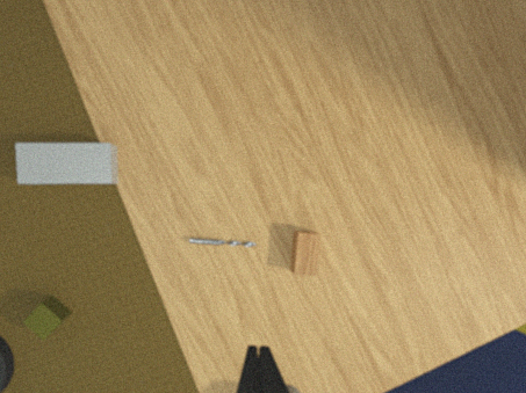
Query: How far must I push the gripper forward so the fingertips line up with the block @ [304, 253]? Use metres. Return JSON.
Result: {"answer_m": 0.250}
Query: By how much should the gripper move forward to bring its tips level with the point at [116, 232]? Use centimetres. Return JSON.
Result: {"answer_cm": 26.0}
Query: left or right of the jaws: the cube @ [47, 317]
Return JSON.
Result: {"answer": "left"}
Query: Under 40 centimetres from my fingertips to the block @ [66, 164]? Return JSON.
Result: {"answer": true}
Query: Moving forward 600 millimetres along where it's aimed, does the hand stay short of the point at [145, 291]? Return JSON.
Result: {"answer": false}
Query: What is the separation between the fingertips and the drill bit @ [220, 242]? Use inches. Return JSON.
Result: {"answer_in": 10.7}
